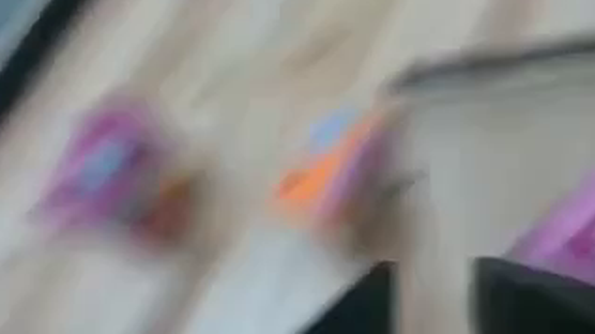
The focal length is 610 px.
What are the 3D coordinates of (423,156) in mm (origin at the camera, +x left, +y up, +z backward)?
(-67, 5, -315)

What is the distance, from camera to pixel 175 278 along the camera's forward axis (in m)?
0.47

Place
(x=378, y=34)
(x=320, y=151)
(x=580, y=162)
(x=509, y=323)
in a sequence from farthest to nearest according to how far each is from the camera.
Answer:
1. (x=378, y=34)
2. (x=320, y=151)
3. (x=580, y=162)
4. (x=509, y=323)

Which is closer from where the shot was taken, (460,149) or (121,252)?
(460,149)

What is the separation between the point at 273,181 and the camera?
1.583 ft

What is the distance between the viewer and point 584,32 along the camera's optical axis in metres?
0.48

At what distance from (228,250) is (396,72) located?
196 mm

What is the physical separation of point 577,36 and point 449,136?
0.24 metres

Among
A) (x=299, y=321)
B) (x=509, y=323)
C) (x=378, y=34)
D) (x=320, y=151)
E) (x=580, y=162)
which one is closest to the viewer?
(x=509, y=323)

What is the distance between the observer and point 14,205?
51.2cm

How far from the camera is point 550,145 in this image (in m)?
0.30

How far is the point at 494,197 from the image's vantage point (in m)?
0.30

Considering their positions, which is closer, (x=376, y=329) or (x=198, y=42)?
(x=376, y=329)

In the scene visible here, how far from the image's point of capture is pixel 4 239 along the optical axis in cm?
50.3

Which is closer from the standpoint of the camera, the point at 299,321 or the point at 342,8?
the point at 299,321

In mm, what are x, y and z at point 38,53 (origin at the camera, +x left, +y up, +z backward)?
(217, 96, -548)

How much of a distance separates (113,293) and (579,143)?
34.8 centimetres

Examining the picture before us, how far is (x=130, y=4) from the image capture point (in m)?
0.56

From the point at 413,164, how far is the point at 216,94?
0.800 feet

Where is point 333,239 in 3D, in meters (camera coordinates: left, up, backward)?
(-0.022, -0.042, -0.350)

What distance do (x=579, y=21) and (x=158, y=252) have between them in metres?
0.38

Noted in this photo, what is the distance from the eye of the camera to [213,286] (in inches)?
18.21

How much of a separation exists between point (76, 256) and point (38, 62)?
175mm
